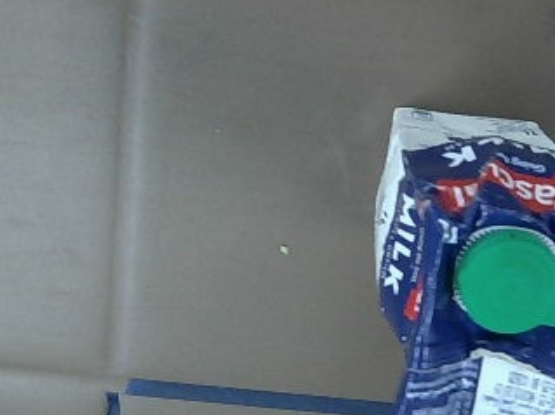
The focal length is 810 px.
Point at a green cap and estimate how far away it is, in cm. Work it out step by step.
Location: (515, 287)
Edge pixels: (517, 228), (517, 332)
Apparent size = 332 - 228 = 104 px
Physical size ~ 3.1 cm
Distance = focal length * physical size / apparent size = 810 * 3.1 / 104 = 24.1 cm
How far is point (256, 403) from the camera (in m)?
0.449
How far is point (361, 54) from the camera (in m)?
0.407
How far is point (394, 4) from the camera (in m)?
0.402
